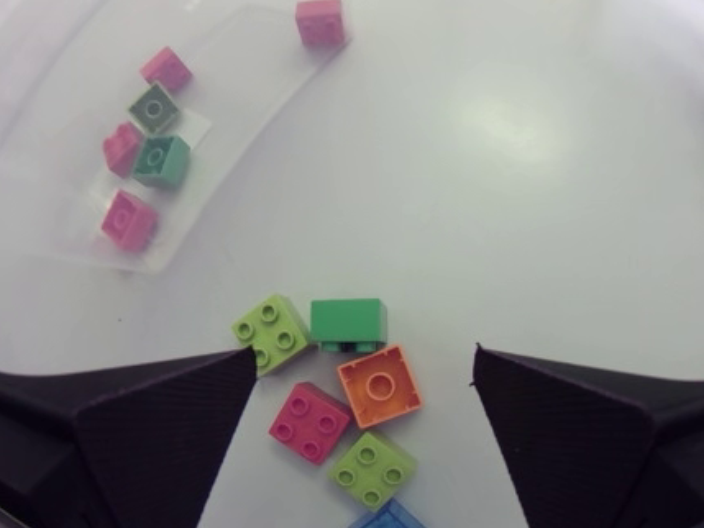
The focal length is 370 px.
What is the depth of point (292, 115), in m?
0.231
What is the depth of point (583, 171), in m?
0.190
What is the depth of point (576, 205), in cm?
18.6
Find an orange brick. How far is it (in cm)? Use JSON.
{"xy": [379, 384], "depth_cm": 16.4}
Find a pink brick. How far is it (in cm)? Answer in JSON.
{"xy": [309, 422], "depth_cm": 16.6}
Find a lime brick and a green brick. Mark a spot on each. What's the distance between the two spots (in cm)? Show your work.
Lime brick: pixel (273, 328), depth ≈ 17.9 cm
Green brick: pixel (348, 323), depth ≈ 16.2 cm
Difference in the image plane ≈ 3.9 cm
Depth difference = 17.9 - 16.2 = 1.7 cm
Straight-line distance = √(difference in the image plane² + depth difference²) = √(3.9² + 1.7²) = 4.3 cm
